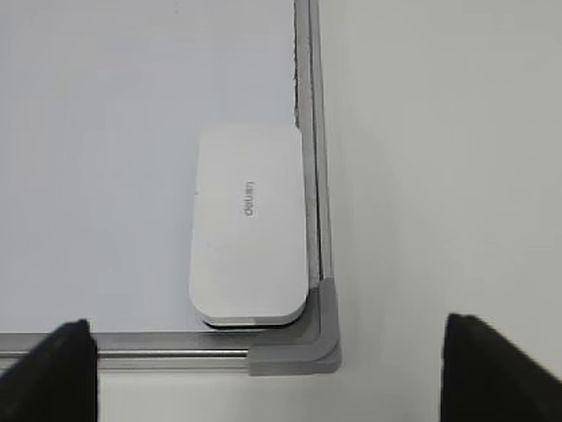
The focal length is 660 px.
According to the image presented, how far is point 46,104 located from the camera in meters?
0.45

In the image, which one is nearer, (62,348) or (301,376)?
(62,348)

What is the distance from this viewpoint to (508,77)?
0.46 metres

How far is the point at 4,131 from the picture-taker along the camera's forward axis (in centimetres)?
43.3

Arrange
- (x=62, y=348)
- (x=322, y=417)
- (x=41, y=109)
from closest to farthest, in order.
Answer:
(x=62, y=348)
(x=322, y=417)
(x=41, y=109)

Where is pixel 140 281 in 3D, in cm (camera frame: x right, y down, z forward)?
(-7.7, 3.9, 36.4)

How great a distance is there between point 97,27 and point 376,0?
211 mm

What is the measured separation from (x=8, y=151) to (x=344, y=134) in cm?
21.5

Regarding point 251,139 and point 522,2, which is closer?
point 251,139

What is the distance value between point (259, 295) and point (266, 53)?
21.4 centimetres

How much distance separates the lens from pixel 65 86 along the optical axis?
457 millimetres

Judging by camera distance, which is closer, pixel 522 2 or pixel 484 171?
pixel 484 171

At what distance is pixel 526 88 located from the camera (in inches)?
17.76

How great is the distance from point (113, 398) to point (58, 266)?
86mm

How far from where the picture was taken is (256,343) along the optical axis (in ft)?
1.08

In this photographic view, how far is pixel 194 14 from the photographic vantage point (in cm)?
50.0

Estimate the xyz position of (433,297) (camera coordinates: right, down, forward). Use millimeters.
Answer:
(83, 47, 359)

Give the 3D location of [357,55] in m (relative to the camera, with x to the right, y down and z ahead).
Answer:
(0.054, -0.110, 0.474)

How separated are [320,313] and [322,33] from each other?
9.33 inches

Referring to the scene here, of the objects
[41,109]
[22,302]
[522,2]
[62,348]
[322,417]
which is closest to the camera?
[62,348]

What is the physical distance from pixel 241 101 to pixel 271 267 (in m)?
0.15

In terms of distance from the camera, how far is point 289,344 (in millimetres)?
329

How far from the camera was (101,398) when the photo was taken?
0.33 metres
